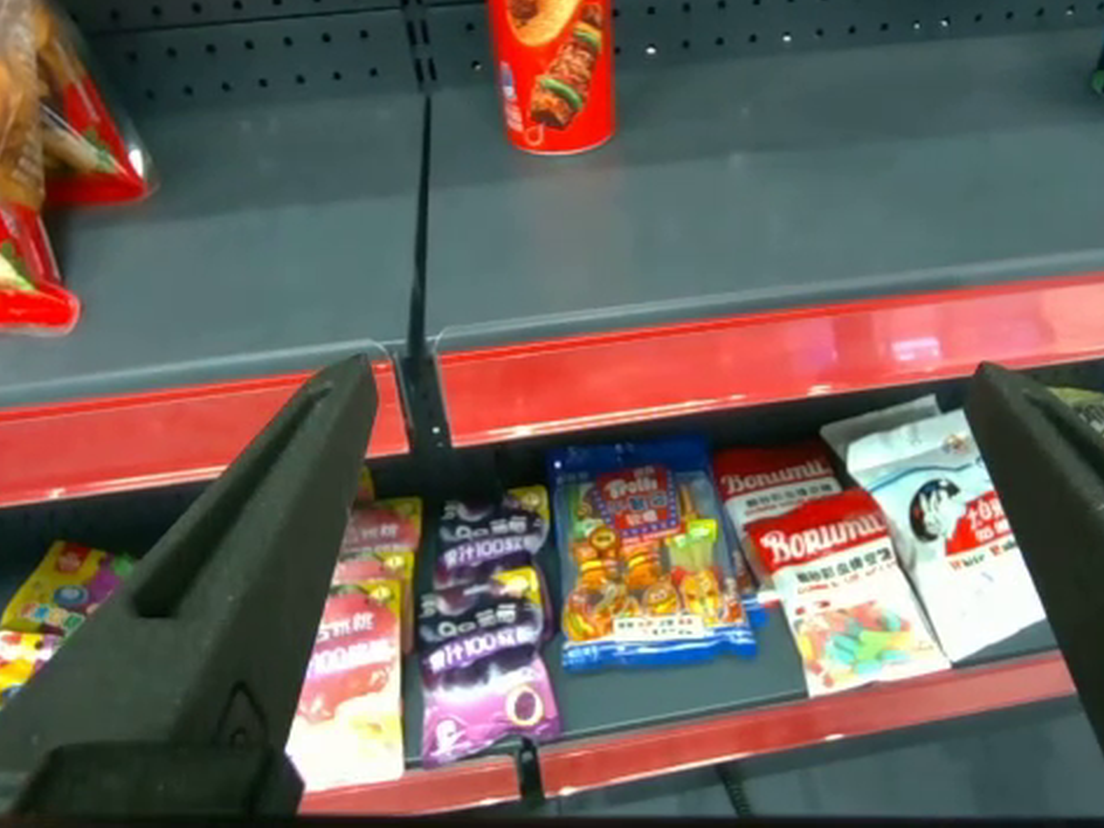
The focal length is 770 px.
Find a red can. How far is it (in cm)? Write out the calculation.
Pixel: (550, 125)
Endpoints: (496, 71), (611, 67)
Apparent size = sqrt((611 - 496)^2 + (71 - 67)^2) = 115 px
Physical size ≈ 6.3 cm
Distance = focal length * physical size / apparent size = 770 * 6.3 / 115 = 42.2 cm
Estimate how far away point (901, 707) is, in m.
0.641
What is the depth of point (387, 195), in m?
0.418
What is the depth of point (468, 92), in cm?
51.8
